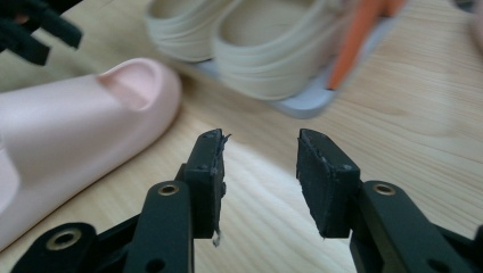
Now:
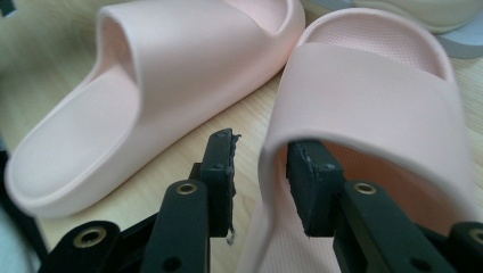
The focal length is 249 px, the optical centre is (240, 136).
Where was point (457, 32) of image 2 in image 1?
[292, 99]
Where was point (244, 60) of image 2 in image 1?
[121, 129]
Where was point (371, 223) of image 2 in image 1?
on the gripper
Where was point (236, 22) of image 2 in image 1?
[103, 102]
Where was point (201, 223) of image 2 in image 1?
on the gripper
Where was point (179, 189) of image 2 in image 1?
on the gripper
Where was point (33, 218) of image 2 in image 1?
out of view
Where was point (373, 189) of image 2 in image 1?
on the gripper
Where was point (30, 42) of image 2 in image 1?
out of view
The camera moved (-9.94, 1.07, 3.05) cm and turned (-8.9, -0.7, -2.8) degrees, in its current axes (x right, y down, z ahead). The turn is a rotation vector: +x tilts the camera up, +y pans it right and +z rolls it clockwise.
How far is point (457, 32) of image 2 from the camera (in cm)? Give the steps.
Match in image 1: (292, 99)
Lens distortion: small
Without the rotation = (292, 99) rotated by (8.9, 0.7, 2.8) degrees = (300, 61)
Disparity in x = 300 - 457 = -157 px
Pixels from centre = 300 - 240 = 60 px
Depth = (focal length · move right - pixels from centre · move ahead) / disparity = (249 · (-9.94) - 60 · 3.05) / (-157) = (-2475.06 - 183) / (-157) = -2658.06 / (-157) = 16.9 cm
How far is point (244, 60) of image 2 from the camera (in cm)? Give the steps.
Match in image 1: (121, 129)
Lens distortion: small
Without the rotation = (121, 129) rotated by (8.9, 0.7, 2.8) degrees = (124, 84)
Disparity in x = 124 - 244 = -120 px
Pixels from centre = 124 - 240 = -116 px
Depth = (focal length · move right - pixels from centre · move ahead) / disparity = (249 · (-9.94) - (-116) · 3.05) / (-120) = (-2475.06 - (-353.8)) / (-120) = -2121.26 / (-120) = 17.7 cm
